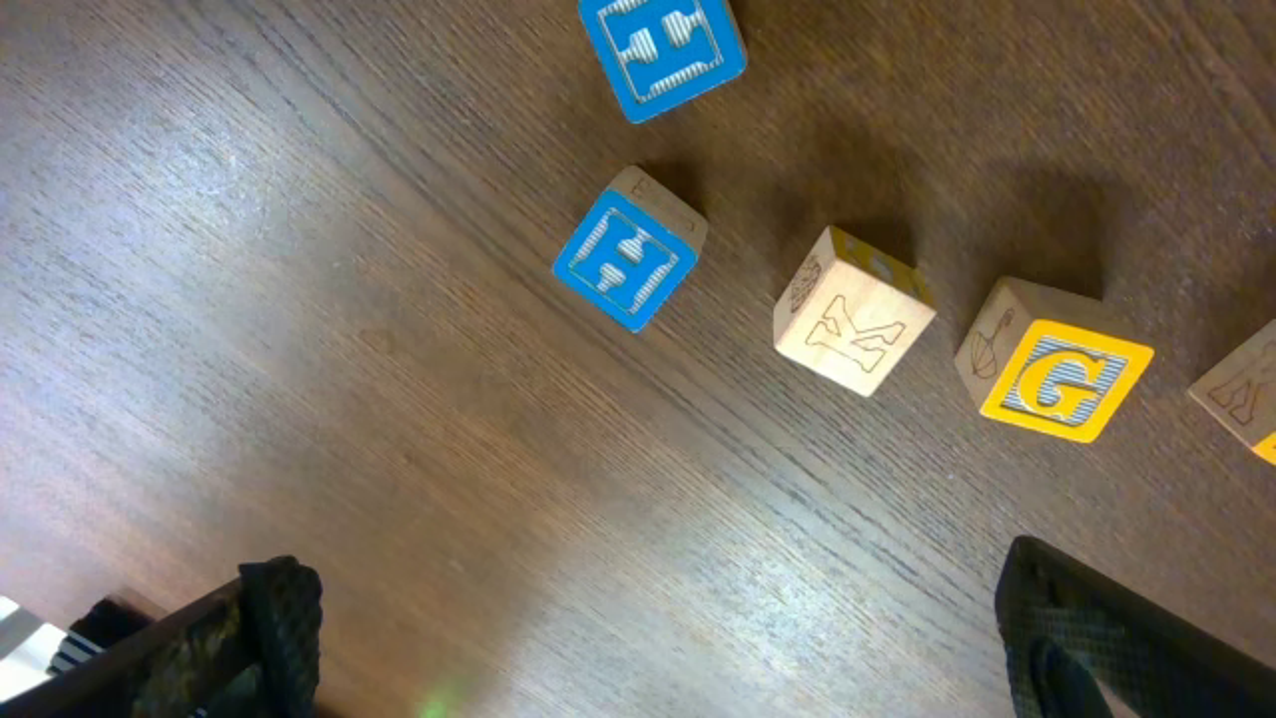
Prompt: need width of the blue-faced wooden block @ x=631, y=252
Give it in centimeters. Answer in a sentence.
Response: From the image, the width of the blue-faced wooden block @ x=631, y=252 is estimated at 2.9cm.

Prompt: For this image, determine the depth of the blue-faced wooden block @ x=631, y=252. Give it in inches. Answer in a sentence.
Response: The estimated depth of the blue-faced wooden block @ x=631, y=252 from the camera is 6.6in.

